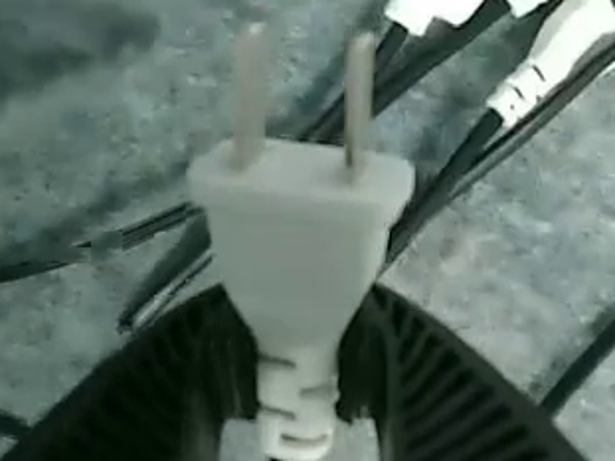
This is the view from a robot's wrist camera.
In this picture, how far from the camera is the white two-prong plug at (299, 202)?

109 mm.

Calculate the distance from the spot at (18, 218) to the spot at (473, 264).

115 mm.

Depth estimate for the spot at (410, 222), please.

225 mm.

